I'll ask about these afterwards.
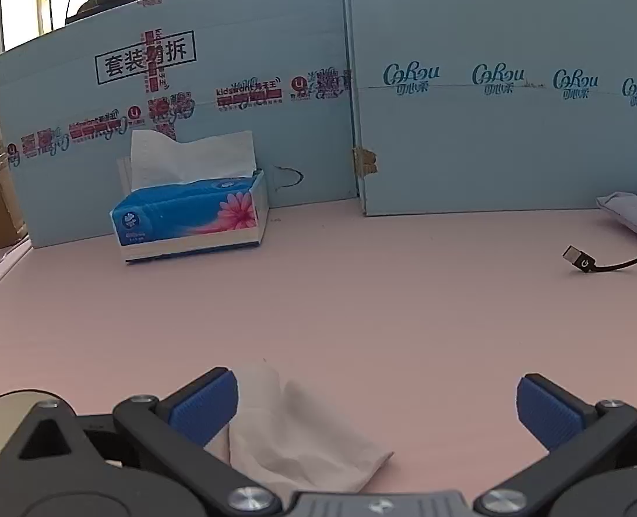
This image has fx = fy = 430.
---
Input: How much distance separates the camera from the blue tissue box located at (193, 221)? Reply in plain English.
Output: Close to 41.9 cm.
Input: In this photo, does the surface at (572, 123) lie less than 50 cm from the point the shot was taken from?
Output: Yes
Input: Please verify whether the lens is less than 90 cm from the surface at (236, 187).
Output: Yes
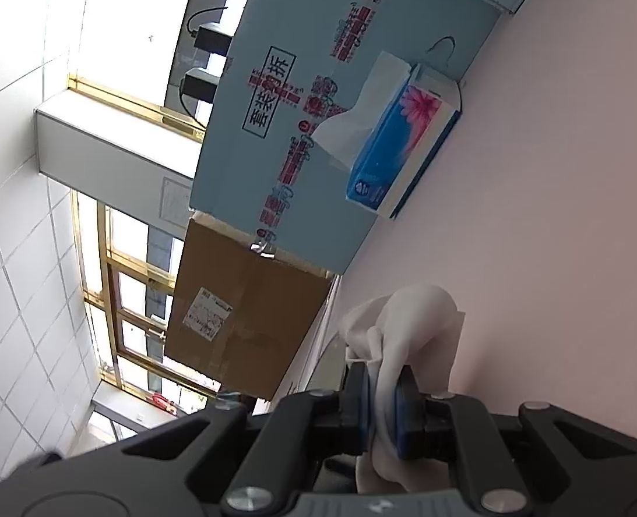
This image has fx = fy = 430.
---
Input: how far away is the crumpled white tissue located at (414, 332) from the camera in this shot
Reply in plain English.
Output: The crumpled white tissue located at (414, 332) sits about 13.5 cm away.
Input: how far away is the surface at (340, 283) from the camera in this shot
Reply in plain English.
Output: That's 69.5 cm.
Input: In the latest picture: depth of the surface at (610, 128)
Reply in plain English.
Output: 14.2 cm.
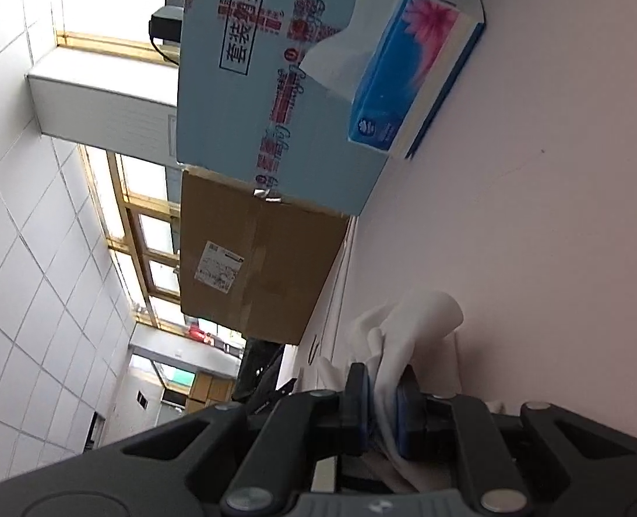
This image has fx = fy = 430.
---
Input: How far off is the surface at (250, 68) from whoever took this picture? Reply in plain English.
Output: I'd estimate 46.3 cm.
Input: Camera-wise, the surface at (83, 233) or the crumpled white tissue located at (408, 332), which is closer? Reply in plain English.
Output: The crumpled white tissue located at (408, 332), it seems.
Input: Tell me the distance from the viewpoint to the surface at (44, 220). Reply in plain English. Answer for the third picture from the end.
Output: 51.9 cm from the camera.
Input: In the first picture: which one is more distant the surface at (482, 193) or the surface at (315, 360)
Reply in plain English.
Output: The surface at (482, 193), I'd say.
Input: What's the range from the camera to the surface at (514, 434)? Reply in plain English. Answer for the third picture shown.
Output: About 7.7 cm from the camera.
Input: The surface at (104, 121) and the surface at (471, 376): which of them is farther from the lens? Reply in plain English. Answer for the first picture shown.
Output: the surface at (104, 121)
